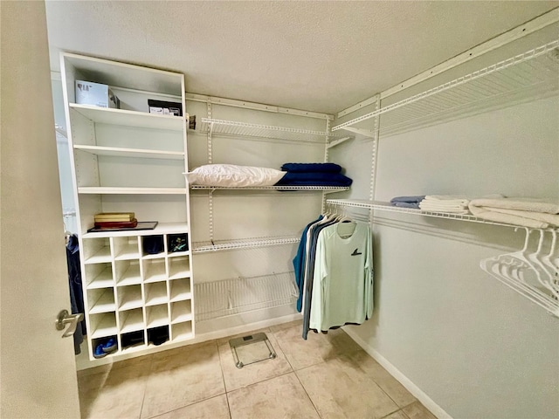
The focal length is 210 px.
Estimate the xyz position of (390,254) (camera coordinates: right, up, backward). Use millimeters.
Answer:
(862, -348, -1636)

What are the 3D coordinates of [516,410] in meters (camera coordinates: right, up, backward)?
(1.14, -0.97, -1.02)

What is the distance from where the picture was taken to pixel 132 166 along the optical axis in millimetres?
1668

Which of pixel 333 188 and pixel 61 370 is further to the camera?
pixel 333 188

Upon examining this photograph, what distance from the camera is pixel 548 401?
924 mm

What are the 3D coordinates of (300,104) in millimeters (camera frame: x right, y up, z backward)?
(195, 959, -1927)

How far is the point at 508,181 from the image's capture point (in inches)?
39.9

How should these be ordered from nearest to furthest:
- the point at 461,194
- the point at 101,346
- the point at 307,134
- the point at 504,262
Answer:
the point at 504,262 < the point at 461,194 < the point at 101,346 < the point at 307,134

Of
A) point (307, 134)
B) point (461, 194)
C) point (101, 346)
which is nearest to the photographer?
point (461, 194)

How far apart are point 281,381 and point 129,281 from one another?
1320mm

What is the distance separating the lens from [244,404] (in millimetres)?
1415

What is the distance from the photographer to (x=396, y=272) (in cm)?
159

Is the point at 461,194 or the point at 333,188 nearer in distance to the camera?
the point at 461,194

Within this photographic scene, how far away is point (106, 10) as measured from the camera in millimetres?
928

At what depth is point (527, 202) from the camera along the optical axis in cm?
78

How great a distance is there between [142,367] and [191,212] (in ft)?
4.20

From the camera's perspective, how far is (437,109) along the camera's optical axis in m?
1.29

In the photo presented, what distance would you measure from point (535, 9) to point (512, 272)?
110 centimetres

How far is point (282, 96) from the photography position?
177 cm

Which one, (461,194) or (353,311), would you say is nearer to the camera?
(461,194)

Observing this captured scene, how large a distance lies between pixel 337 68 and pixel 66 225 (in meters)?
2.25

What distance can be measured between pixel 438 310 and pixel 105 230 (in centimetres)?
219

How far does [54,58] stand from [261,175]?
4.70 feet
